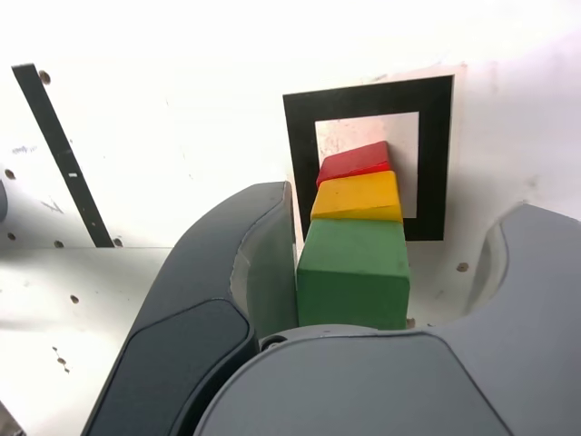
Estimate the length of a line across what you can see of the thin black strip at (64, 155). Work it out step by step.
True size: about 15.0 cm
Edges: (22, 65), (108, 247)
Size in the image = sqrt((108 - 22)^2 + (247 - 65)^2) = 201 px
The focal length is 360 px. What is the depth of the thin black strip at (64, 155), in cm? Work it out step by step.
Depth = focal length * true size / size in the image = 360 * 15.0 / 201 = 26.9 cm
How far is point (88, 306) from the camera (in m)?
0.357
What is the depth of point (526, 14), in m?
0.175
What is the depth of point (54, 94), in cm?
25.0
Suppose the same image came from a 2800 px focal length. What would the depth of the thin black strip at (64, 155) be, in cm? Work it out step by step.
Depth = focal length * true size / size in the image = 2800 * 15.0 / 201 = 209.0 cm
